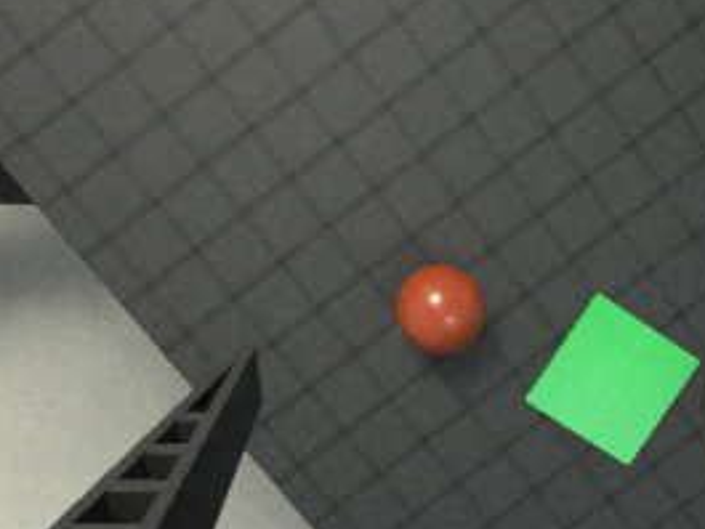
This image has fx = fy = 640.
1. Camera-to-tile at (613, 378) range in cm? Digits only.
42.5
2. Check whether the distance from the camera to the ball at (440, 309) is below 60 centimeters.
Yep
3. How far does the camera sit from the surface at (328, 416) in cm? Digits only.
44.4
4. What's the as-the-crow-flies distance from the ball at (440, 309) to the tile at (613, 378) in cm? Digits only.
14.8
5. How far does the surface at (661, 463) lie from the point of view of this shot in cm? Digits only.
43.0
6. How far are the surface at (485, 27) and the surface at (477, 62) from each other in cm? Digits only.
2.2
7. What is the distance between the camera and the surface at (485, 27) in cm? Digits only.
41.7
